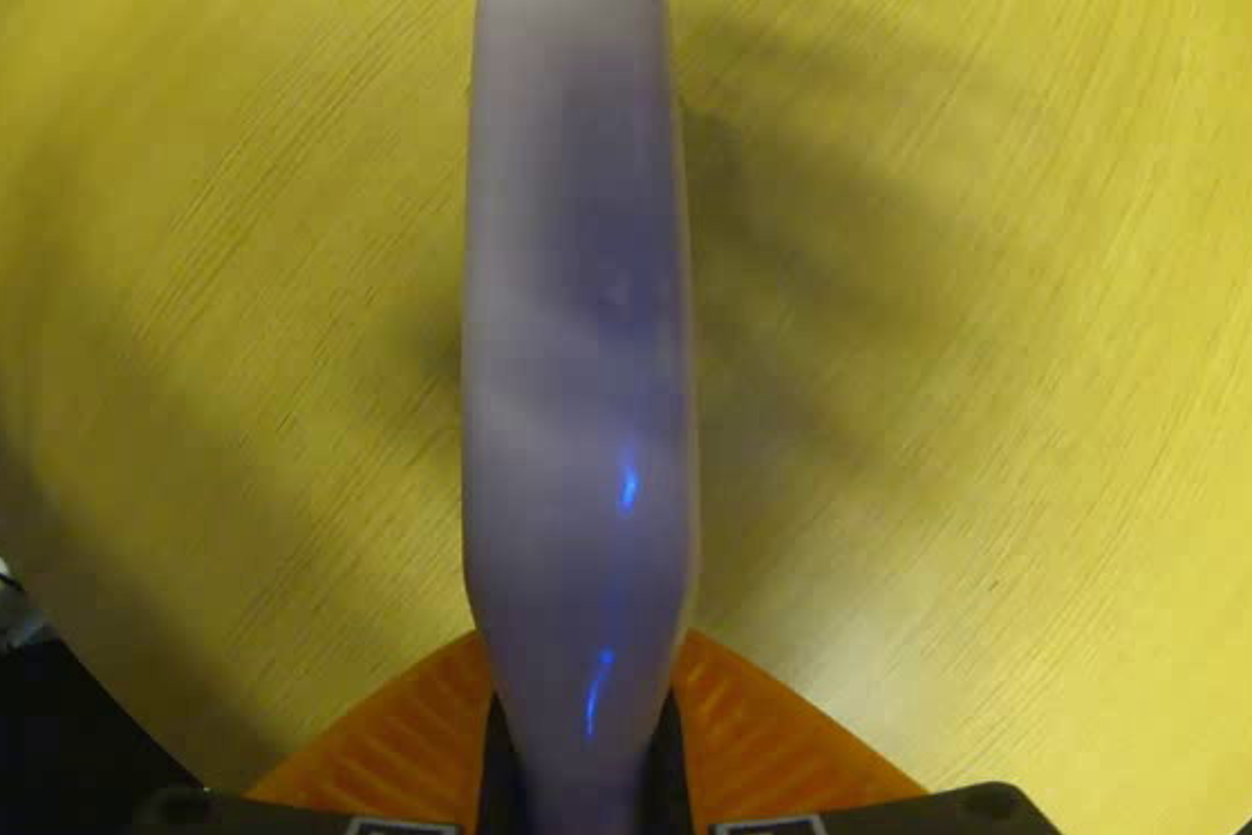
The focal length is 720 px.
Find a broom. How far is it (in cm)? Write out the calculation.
Position in the image: (572, 321)
Endpoints: (464, 552), (693, 552)
Size in the image = 693 - 464 = 229 px
Physical size ≈ 3.2 cm
Depth = focal length × physical size / size in the image = 720 × 3.2 / 229 = 10.1 cm
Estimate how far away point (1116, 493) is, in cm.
12.6
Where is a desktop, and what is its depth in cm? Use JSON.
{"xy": [1100, 430], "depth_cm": 12.9}
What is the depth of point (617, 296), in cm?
9.7
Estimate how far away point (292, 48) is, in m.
0.181
